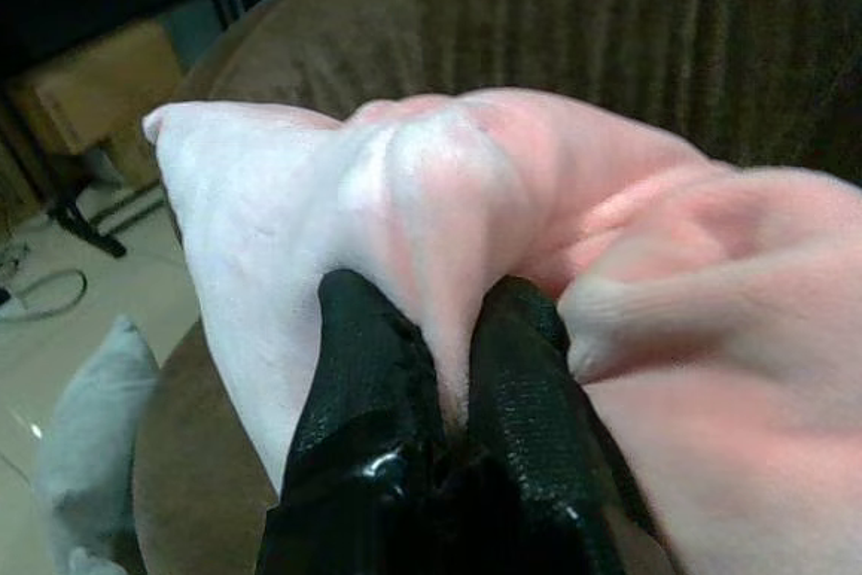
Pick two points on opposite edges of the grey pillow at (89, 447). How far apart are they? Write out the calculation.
Real span ≈ 9.6 cm
Edges: (42, 439), (131, 455)
Span in the image = sqrt((131 - 42)^2 + (455 - 439)^2) = 90 px
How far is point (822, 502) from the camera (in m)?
0.061
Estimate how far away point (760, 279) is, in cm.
7.2
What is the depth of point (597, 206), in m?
0.102
